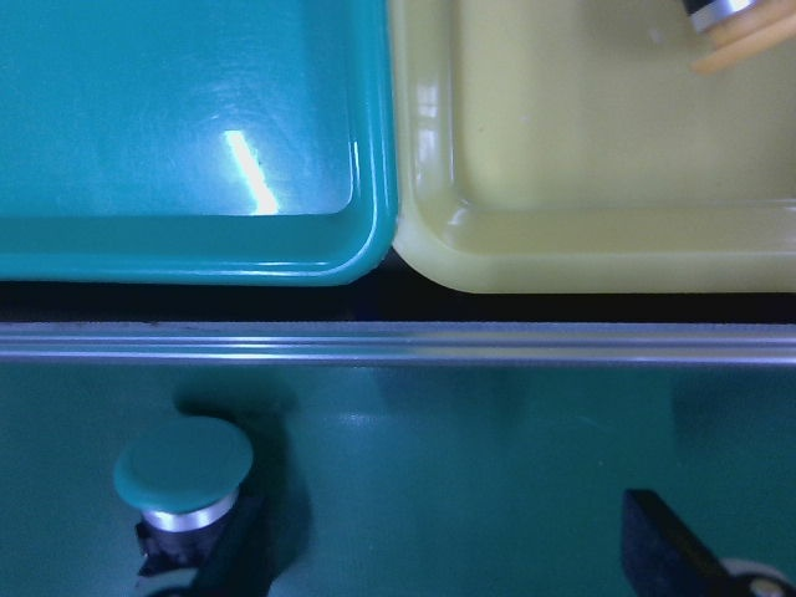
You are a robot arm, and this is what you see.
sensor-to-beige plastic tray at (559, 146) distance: 206 mm
